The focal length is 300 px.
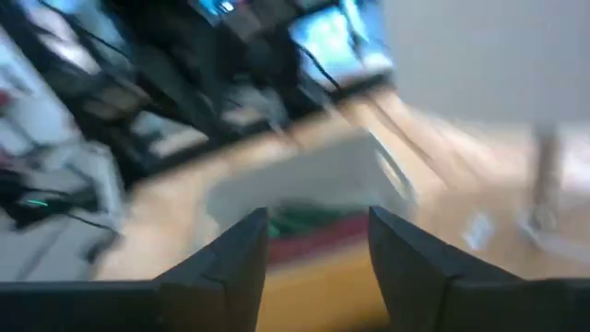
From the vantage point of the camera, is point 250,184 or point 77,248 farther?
point 77,248

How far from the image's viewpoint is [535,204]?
0.18 metres

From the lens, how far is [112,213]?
51.8 centimetres

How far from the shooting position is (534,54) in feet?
0.30

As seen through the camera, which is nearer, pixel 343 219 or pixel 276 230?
pixel 343 219

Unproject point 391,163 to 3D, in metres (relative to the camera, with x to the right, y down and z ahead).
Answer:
(0.086, -0.004, 0.261)

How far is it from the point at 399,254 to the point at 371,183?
26.2cm

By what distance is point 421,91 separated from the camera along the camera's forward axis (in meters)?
0.12

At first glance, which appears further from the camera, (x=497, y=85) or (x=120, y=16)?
(x=120, y=16)

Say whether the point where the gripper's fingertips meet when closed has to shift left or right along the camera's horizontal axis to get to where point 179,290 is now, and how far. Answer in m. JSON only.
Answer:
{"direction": "left", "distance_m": 0.025}

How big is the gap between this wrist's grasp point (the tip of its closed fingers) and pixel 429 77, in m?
0.07

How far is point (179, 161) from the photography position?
597 mm

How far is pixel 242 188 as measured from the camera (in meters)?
0.35

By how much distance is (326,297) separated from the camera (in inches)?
8.14

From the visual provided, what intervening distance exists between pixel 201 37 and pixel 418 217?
0.848 ft

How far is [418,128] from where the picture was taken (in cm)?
43.4

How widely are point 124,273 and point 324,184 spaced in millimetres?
287

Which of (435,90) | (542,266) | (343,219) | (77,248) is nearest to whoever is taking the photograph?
(435,90)

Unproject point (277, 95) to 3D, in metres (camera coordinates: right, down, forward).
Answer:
(-0.029, -0.142, 0.583)

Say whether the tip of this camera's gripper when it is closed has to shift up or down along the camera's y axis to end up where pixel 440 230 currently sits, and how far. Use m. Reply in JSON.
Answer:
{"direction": "down", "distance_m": 0.033}

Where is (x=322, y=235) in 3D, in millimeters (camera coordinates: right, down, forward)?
(27, 61, 269)

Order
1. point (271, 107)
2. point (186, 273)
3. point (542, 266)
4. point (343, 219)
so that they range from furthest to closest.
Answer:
point (271, 107) → point (343, 219) → point (542, 266) → point (186, 273)

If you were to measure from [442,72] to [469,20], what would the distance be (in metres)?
0.02

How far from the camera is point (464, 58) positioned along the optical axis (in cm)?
10.2

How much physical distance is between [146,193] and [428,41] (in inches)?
22.23

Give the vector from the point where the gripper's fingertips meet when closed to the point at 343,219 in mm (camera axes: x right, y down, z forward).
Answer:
(37, 29, 171)

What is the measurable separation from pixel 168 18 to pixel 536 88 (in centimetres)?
21.4
